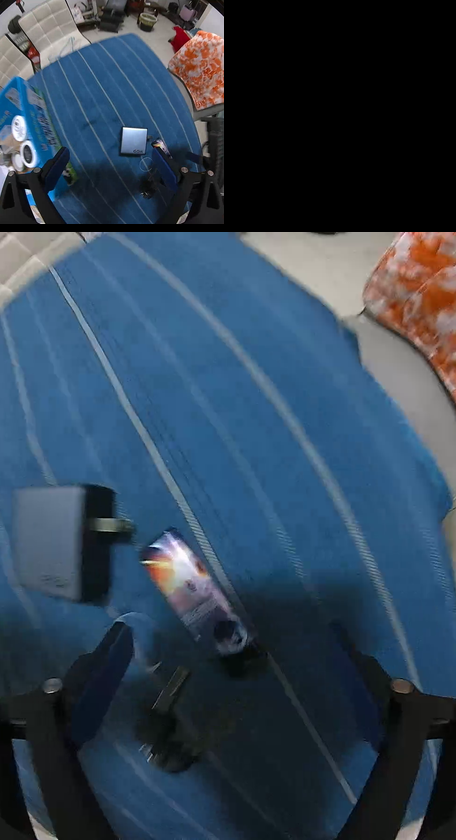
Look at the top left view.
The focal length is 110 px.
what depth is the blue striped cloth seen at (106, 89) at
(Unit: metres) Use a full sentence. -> The blue striped cloth seen at (106, 89) appears at a camera distance of 0.255 metres.
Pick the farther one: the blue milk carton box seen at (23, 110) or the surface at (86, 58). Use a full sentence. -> Given the blue milk carton box seen at (23, 110) and the surface at (86, 58), the farther one from the lens is the surface at (86, 58).
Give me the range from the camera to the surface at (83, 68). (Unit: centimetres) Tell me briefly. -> The depth of the surface at (83, 68) is 26.8 centimetres.
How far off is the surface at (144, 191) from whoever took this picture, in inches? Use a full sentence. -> From the lens, the surface at (144, 191) is about 8.1 inches away.
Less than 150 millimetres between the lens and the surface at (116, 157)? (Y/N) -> N
